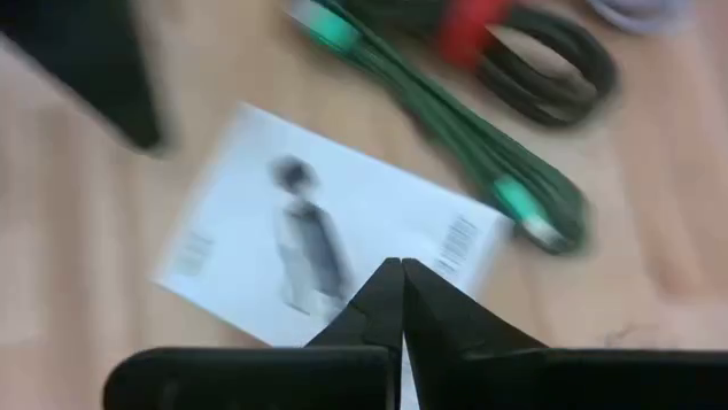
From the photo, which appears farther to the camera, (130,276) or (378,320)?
(130,276)

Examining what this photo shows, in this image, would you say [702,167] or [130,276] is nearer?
[702,167]

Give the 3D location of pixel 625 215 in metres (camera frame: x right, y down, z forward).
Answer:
(0.104, 0.004, 0.146)

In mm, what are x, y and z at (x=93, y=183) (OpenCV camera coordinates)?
(-130, -10, 179)

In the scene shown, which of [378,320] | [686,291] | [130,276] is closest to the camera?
[378,320]

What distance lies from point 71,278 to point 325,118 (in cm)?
14.0

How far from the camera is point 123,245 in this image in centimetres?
17.2

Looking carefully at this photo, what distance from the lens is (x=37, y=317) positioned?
6.79 inches

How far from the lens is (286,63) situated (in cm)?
17.5

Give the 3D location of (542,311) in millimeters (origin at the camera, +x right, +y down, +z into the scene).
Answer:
(70, 42, 144)

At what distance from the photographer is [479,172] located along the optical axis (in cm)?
14.9

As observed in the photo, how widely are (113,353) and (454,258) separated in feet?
0.511

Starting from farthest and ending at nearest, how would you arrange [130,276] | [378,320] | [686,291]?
[130,276] → [686,291] → [378,320]

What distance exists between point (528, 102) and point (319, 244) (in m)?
0.103

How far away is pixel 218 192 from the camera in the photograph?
170 millimetres

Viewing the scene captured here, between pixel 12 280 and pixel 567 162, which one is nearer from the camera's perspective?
pixel 567 162

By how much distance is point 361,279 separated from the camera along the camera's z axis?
0.156 m

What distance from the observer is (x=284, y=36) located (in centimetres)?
17.7

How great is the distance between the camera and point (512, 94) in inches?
5.87

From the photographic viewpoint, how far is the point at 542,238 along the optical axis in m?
0.141

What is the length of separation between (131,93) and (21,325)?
0.134 m

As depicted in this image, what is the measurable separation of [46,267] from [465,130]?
20.2 centimetres

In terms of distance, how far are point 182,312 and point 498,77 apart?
0.167m
